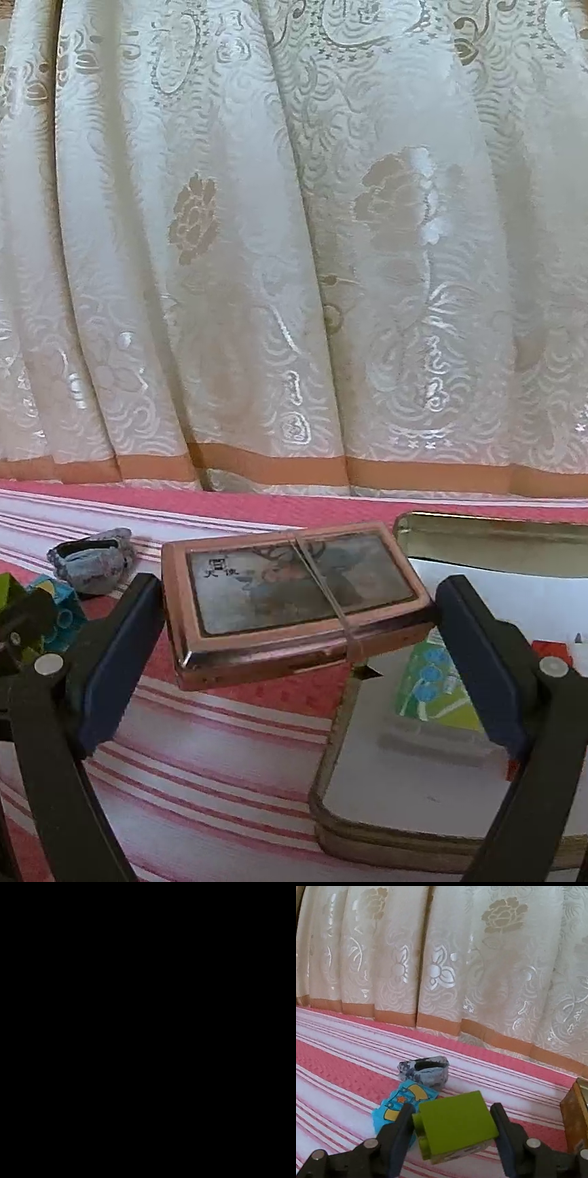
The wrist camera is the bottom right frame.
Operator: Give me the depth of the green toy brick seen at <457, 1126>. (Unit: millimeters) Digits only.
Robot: 87
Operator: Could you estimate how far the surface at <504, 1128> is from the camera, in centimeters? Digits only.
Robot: 8.0
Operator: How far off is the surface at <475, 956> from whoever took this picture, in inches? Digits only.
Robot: 13.4
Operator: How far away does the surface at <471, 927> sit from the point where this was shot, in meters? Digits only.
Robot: 0.321
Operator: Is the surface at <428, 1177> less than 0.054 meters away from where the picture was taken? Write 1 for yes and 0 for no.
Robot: 0
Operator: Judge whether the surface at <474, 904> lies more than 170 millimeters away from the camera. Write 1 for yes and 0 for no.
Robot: 1
